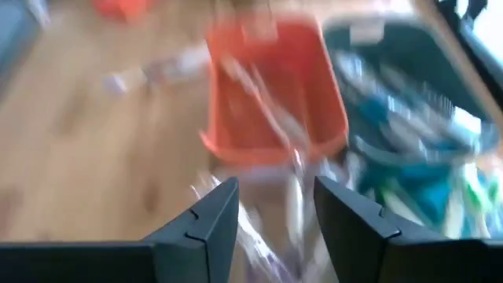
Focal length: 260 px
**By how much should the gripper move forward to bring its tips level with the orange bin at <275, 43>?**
0.294 m

